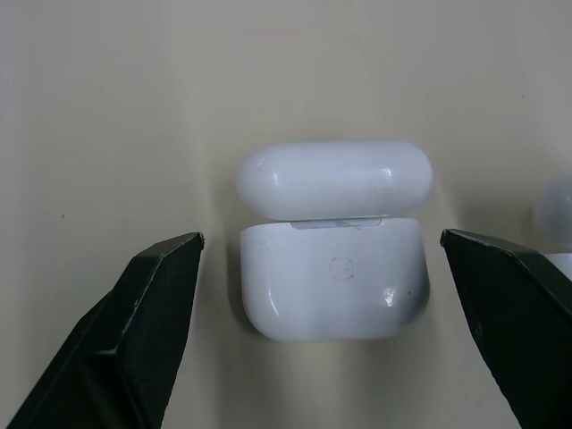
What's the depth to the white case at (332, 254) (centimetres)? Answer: Approx. 9.5 cm
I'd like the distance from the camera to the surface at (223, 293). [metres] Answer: Approx. 0.114 m
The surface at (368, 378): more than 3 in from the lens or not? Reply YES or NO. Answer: YES
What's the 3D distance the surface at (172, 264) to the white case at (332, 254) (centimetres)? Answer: Approx. 4.2 cm
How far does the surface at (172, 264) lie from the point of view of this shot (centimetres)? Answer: Approx. 7.6 cm
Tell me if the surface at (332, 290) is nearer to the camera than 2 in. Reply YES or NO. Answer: NO
